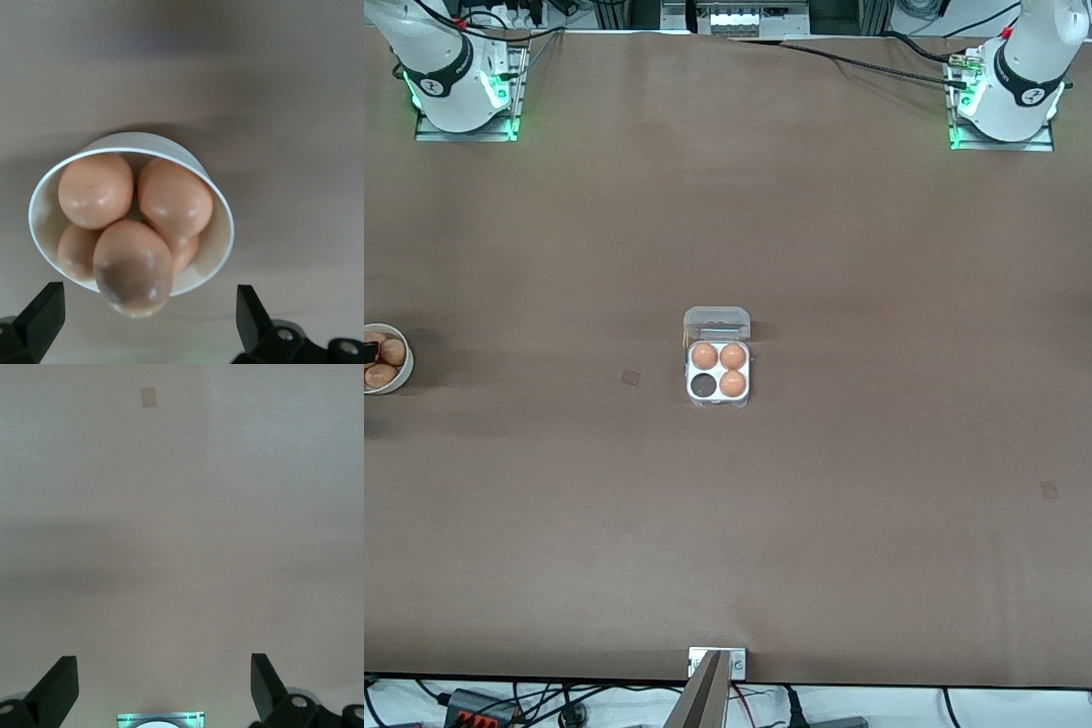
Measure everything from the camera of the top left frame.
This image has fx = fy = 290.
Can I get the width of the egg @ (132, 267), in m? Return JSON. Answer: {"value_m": 0.042}
